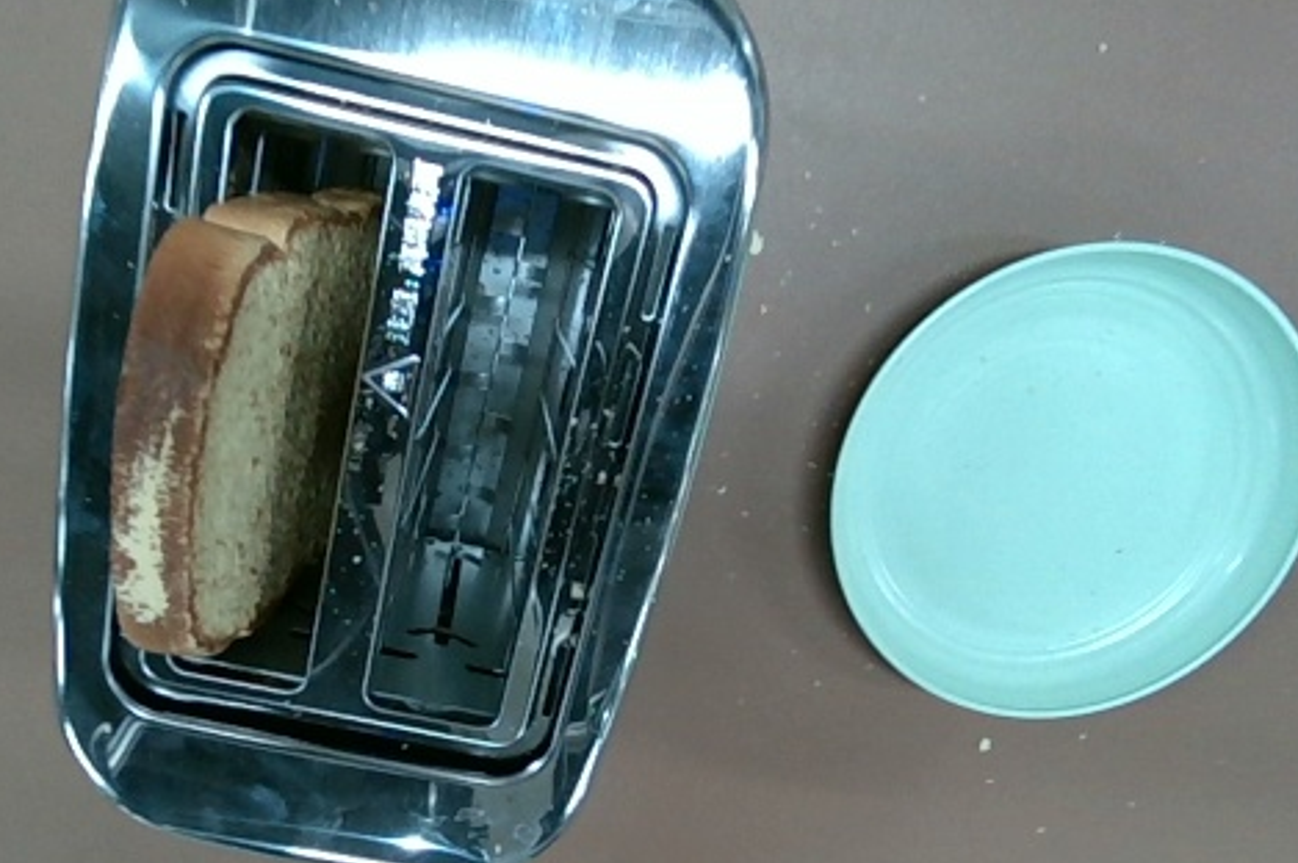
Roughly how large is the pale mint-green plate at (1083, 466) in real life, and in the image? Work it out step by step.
Actual size ≈ 19.7 cm
Edge pixels: (895, 663), (1263, 296)
Apparent size = sqrt((1263 - 895)^2 + (663 - 296)^2) = 520 px
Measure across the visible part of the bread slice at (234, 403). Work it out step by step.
Actual size ≈ 10.4 cm
Edge pixels: (190, 655), (271, 195)
Apparent size = sqrt((271 - 190)^2 + (655 - 195)^2) = 467 px
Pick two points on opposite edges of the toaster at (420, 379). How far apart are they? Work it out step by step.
Actual size ≈ 14.9 cm
Edge pixels: (73, 326), (704, 423)
Apparent size = sqrt((704 - 73)^2 + (423 - 326)^2) = 638 px
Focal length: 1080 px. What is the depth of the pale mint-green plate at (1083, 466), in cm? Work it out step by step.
Depth = focal length * actual size / apparent size = 1080 * 19.7 / 520 = 40.9 cm
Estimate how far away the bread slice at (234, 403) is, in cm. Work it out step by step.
Depth = focal length * actual size / apparent size = 1080 * 10.4 / 467 = 24.1 cm
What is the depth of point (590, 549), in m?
0.268
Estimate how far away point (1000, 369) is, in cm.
42.9
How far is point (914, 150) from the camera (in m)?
0.407
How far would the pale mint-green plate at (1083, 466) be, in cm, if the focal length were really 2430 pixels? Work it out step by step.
Depth = focal length * actual size / apparent size = 2430 * 19.7 / 520 = 92.1 cm
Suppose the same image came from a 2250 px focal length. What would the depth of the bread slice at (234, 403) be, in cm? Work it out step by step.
Depth = focal length * actual size / apparent size = 2250 * 10.4 / 467 = 50.1 cm
